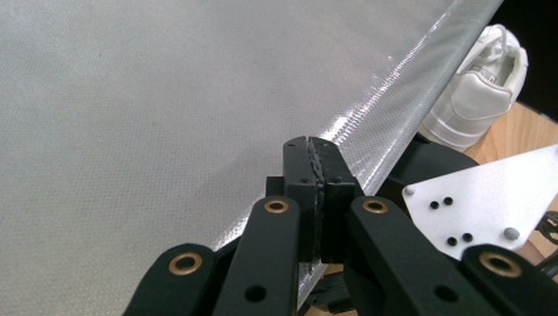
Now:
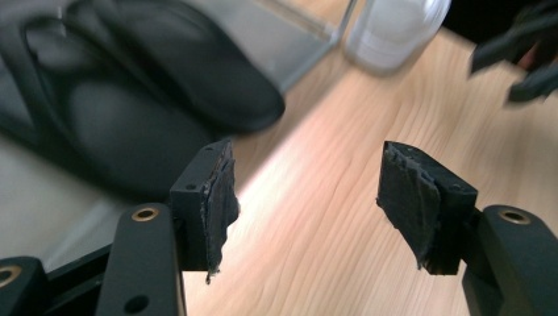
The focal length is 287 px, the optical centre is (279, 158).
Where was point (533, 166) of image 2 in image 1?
out of view
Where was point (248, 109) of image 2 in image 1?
hidden
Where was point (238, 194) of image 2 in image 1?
hidden
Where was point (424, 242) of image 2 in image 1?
on the gripper
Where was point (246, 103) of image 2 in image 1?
hidden
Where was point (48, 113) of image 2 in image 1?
hidden
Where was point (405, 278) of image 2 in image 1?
out of view
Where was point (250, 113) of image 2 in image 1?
hidden
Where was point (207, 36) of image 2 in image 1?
hidden
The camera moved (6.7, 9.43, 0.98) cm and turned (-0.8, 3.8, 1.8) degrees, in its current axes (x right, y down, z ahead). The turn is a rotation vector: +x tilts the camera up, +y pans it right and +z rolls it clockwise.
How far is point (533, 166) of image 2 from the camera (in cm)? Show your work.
Match in image 1: out of view, so can't triangulate
Depth ≈ 35.0 cm
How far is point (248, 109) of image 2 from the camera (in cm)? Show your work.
Match in image 1: hidden, so can't triangulate
Depth ≈ 27.1 cm
